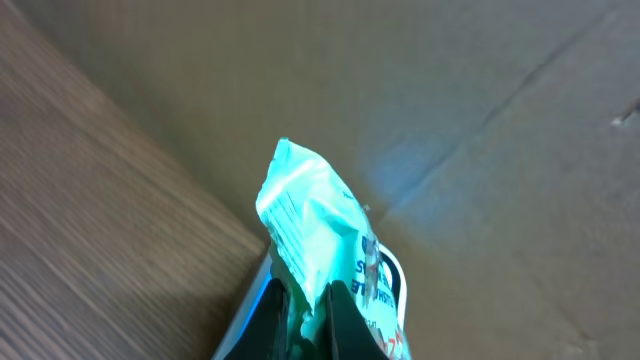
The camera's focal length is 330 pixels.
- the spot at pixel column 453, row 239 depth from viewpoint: 9 in
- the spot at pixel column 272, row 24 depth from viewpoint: 9 in
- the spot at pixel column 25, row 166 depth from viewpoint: 8 in
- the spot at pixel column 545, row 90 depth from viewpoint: 7 in
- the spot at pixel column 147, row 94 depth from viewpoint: 12 in
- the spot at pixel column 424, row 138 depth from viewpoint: 8 in
